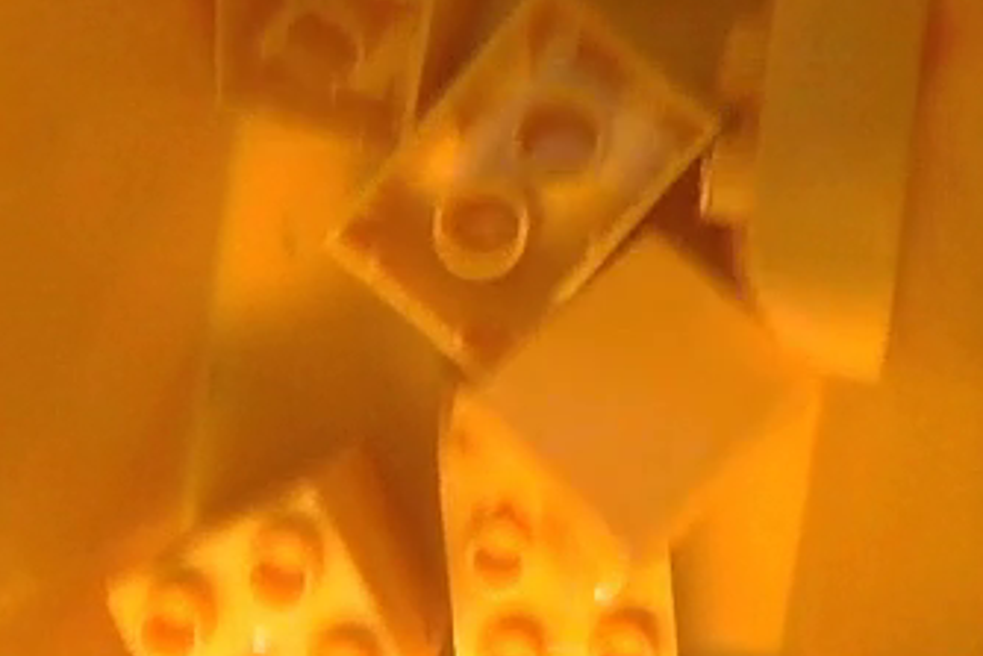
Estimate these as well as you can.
Operator: If the orange lego @ (281, 636) and the orange-yellow lego @ (560, 136) were accidentally swapped, on which side of the orange lego @ (281, 636) would the orange-yellow lego @ (560, 136) then be, left or right?
Robot: left
Operator: Using pixel coordinates with the origin at the top-left corner, does the orange-yellow lego @ (560, 136) have a larger x value than the orange lego @ (281, 636)?
Robot: yes
